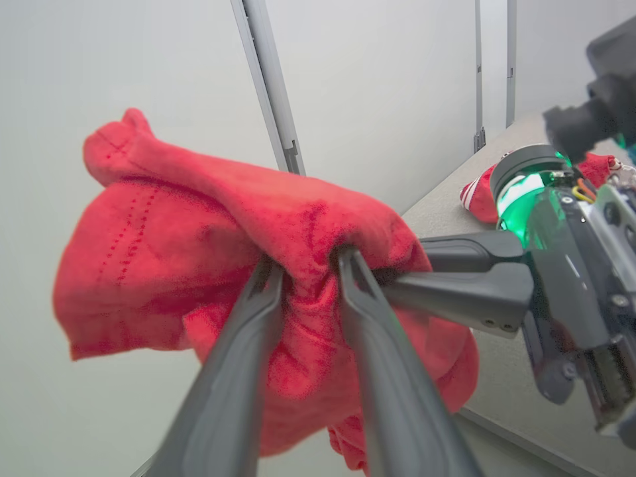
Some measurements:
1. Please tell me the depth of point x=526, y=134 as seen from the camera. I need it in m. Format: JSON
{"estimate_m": 0.817}
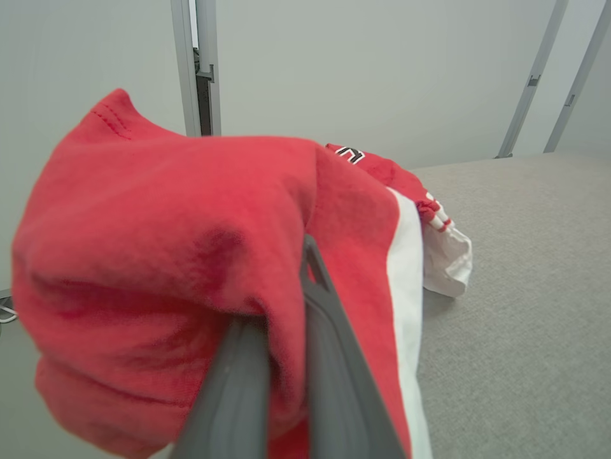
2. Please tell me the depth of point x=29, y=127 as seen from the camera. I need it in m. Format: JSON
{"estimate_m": 0.501}
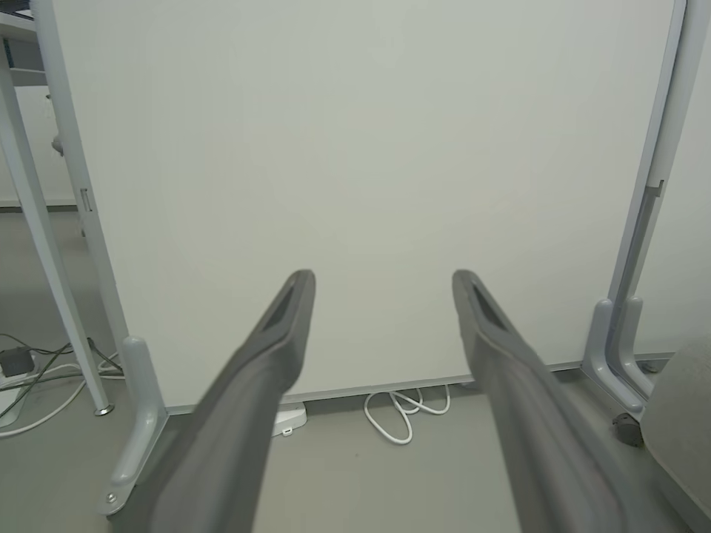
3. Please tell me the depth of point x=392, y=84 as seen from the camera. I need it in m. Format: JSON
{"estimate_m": 0.556}
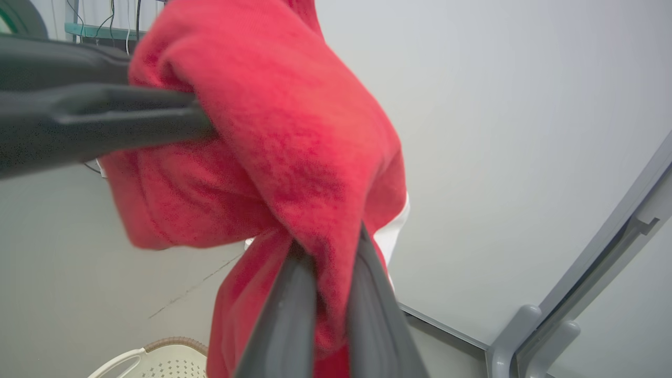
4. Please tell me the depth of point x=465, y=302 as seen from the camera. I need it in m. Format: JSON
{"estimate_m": 0.595}
